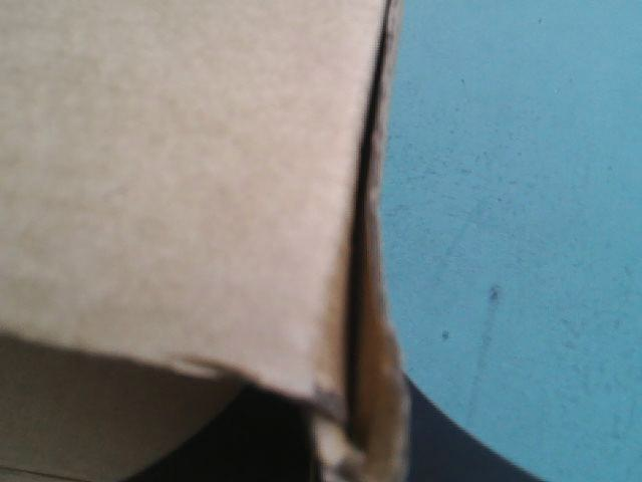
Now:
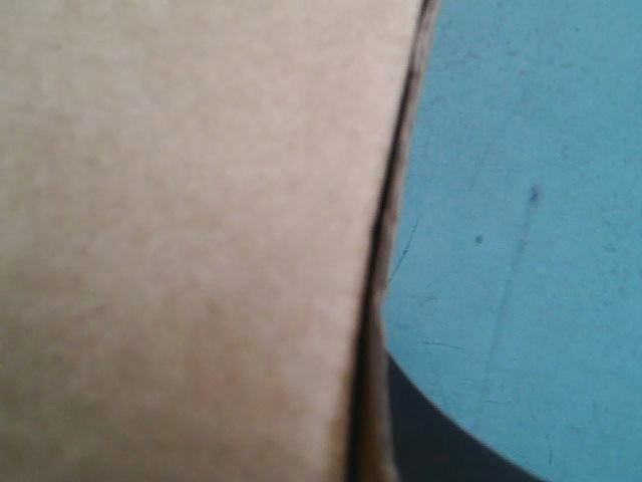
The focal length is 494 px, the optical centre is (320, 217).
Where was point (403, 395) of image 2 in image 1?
on the gripper
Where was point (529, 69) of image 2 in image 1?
[481, 184]
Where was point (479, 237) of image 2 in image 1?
[446, 333]
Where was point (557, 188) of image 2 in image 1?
[514, 288]
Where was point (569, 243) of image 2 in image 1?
[530, 340]
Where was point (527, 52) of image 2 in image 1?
[478, 171]
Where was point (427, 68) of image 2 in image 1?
[391, 181]
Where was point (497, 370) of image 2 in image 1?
hidden
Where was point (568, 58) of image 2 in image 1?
[514, 176]
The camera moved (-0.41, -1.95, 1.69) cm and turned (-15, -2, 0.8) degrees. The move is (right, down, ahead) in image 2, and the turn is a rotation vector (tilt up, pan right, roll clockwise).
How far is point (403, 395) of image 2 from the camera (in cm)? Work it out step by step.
In image 1: it moves with the camera, so can't triangulate
Depth ≈ 8.2 cm
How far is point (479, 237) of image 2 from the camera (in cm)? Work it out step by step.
In image 1: (446, 333)
Lens distortion: small
With the camera's turn undone = (446, 333) rotated by (15, 2, -0.8) degrees = (462, 200)
Shift in y = 200 − 237 = -37 px
Pixels from centre = 200 − 217 = -17 px
Depth = (focal length × move down − pixels from centre × move ahead) ÷ shift = (494 × (-1.95) − (-17) × 1.69) ÷ (-37) = (-963.3 − (-28.73)) ÷ (-37) = -934.57 ÷ (-37) = 25.3 cm
